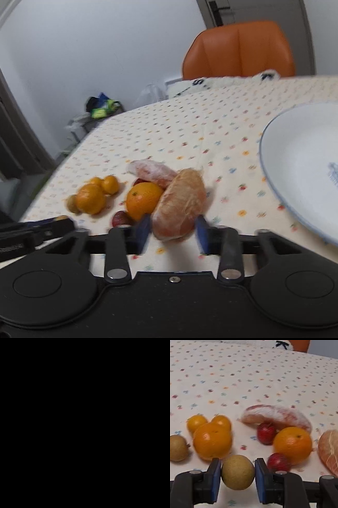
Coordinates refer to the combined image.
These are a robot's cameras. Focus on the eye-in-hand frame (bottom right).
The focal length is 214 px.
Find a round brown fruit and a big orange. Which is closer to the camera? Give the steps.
Round brown fruit: at (237, 472), depth ≈ 13.9 cm
Big orange: at (212, 441), depth ≈ 19.9 cm
Comparison: 13.9 < 19.9
Answer: round brown fruit
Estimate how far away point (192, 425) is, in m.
0.23
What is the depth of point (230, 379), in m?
0.36
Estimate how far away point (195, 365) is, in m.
0.39
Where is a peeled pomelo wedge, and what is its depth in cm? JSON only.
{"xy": [275, 416], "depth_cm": 23.6}
